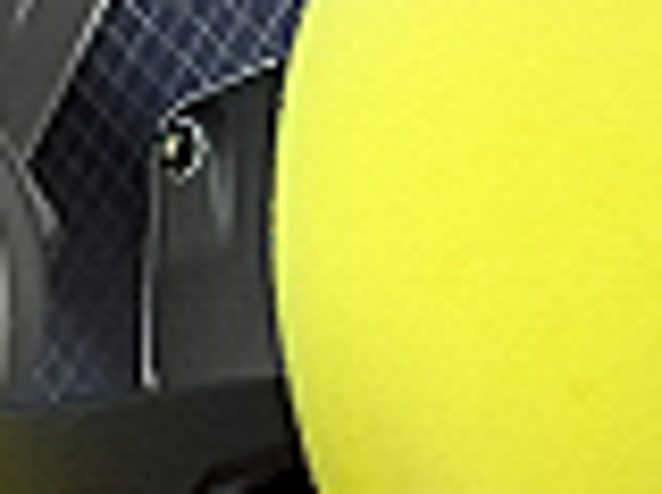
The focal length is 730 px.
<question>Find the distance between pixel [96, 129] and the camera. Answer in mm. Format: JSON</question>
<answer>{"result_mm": 1132}</answer>
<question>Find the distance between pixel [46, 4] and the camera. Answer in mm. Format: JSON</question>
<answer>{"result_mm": 1019}</answer>
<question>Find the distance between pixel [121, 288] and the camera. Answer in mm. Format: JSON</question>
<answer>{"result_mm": 1096}</answer>
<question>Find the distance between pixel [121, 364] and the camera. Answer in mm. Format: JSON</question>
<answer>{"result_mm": 1088}</answer>
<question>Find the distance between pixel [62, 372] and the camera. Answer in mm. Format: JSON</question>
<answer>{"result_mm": 1165}</answer>
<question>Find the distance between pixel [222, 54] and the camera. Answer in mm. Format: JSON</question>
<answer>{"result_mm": 999}</answer>
